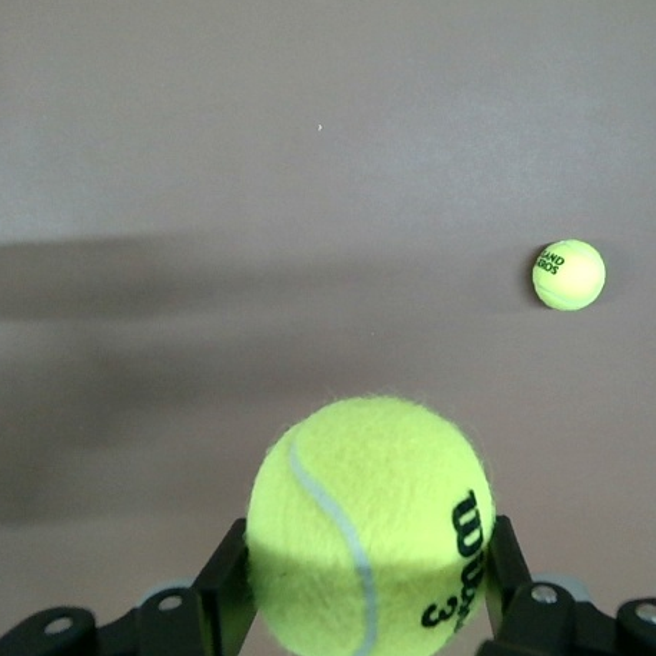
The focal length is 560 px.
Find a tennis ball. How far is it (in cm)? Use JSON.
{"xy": [371, 517], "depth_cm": 11.8}
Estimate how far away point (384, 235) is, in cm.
55.5
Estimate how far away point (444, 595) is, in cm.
12.1
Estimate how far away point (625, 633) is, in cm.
10.3
